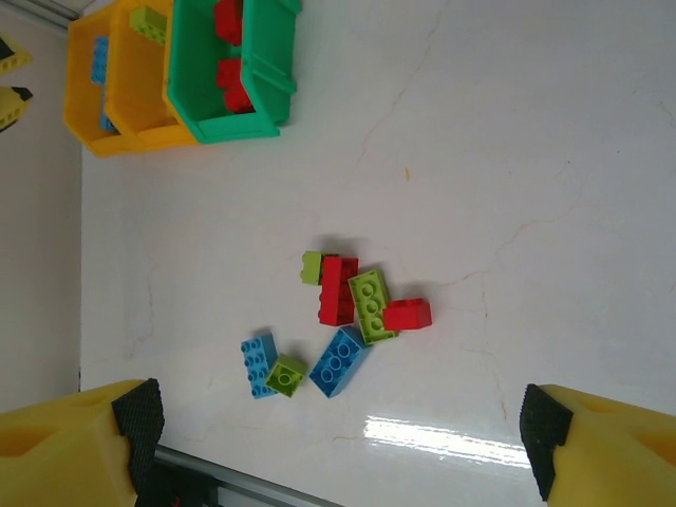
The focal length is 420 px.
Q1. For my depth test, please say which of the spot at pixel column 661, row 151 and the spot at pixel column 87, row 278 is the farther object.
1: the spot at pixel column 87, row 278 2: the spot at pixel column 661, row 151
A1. 1: the spot at pixel column 87, row 278

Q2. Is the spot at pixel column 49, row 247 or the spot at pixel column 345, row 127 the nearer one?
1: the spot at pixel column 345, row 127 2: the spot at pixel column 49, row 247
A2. 1: the spot at pixel column 345, row 127

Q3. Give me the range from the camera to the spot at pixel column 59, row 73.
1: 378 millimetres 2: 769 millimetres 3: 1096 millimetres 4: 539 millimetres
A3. 2: 769 millimetres

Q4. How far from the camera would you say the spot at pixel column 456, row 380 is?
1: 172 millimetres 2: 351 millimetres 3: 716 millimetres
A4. 2: 351 millimetres

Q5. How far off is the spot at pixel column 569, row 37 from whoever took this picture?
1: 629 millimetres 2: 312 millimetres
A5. 2: 312 millimetres

